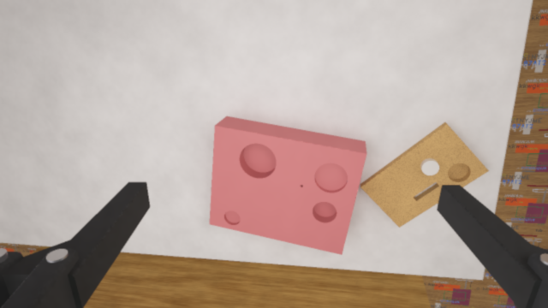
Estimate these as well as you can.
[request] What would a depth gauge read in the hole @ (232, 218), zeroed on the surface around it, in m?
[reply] 0.006 meters
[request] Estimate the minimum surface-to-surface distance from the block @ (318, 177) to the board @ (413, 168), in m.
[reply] 0.007 meters
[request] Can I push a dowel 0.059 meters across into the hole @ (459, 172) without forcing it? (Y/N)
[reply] N
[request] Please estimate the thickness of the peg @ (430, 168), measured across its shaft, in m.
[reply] 0.022 meters
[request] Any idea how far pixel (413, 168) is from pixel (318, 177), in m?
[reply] 0.131 meters
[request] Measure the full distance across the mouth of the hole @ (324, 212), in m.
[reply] 0.034 meters
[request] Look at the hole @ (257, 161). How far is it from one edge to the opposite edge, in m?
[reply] 0.053 meters
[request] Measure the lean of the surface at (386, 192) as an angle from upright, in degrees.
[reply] 90 deg
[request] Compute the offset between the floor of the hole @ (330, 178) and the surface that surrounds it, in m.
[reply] 0.007 meters
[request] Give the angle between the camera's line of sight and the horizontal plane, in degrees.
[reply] 65 deg
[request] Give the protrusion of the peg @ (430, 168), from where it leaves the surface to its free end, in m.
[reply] 0.008 meters
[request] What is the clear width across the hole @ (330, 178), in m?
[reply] 0.044 meters
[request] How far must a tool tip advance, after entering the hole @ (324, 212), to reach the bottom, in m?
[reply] 0.016 meters
